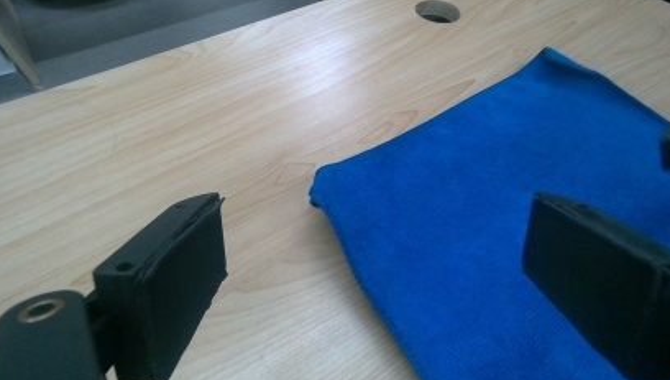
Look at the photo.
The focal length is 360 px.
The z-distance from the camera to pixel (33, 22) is 136.9 centimetres.
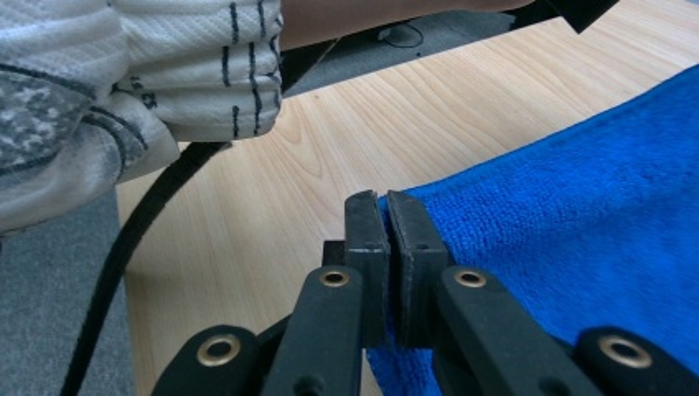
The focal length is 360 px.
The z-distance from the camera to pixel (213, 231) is 21.9 centimetres.
